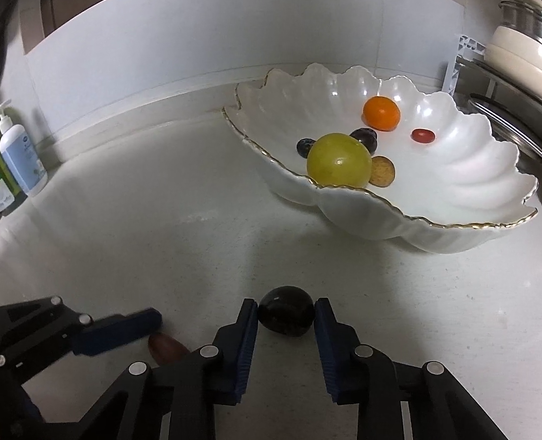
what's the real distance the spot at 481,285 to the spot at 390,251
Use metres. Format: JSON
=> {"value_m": 0.083}
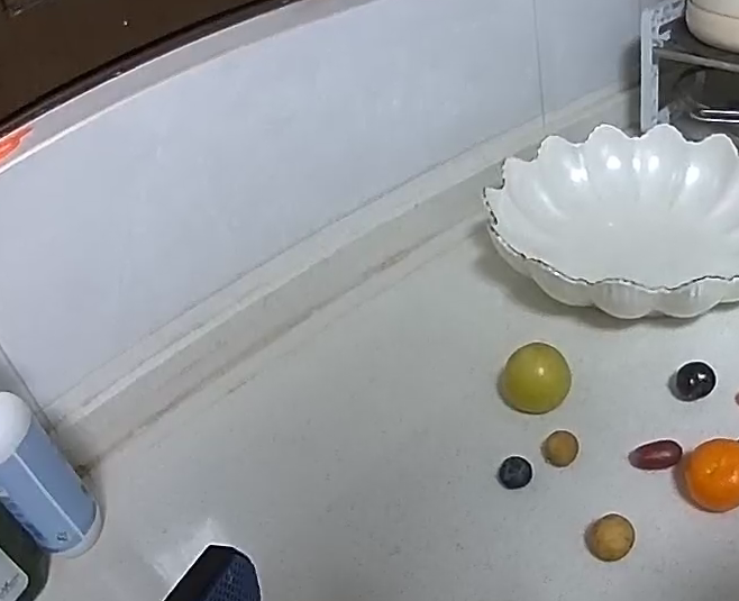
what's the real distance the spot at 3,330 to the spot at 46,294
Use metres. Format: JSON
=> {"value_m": 0.044}
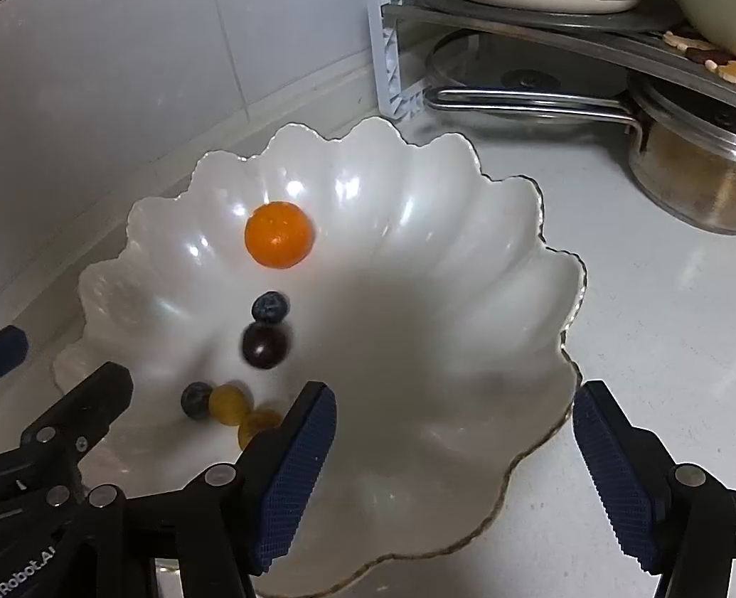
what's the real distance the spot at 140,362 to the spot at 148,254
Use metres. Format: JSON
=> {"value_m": 0.071}
